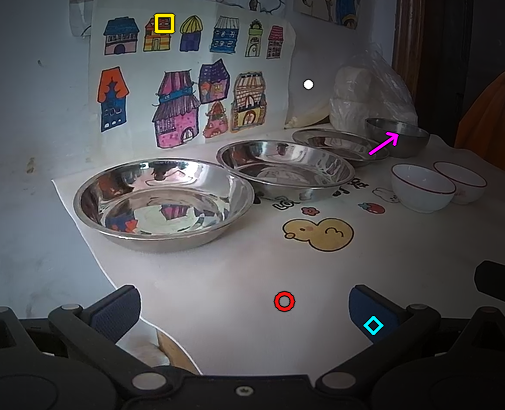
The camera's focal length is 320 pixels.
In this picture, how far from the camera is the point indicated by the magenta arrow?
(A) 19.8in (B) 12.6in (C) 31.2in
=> (A) 19.8in
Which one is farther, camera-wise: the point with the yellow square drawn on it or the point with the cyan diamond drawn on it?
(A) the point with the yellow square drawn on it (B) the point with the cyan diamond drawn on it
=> (A) the point with the yellow square drawn on it
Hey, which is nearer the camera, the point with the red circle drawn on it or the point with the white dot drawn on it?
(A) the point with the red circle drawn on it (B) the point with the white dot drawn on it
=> (A) the point with the red circle drawn on it
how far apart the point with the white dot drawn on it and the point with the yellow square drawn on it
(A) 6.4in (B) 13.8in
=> (B) 13.8in
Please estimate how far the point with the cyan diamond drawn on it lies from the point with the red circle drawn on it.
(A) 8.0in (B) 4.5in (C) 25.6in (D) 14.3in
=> (B) 4.5in
